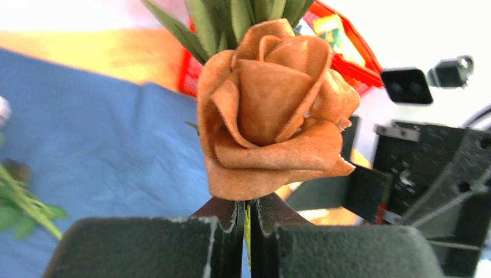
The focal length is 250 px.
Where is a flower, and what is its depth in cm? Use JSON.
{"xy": [278, 103], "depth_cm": 7.3}
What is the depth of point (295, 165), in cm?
7.3
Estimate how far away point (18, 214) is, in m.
0.300
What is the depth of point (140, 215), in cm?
36.8
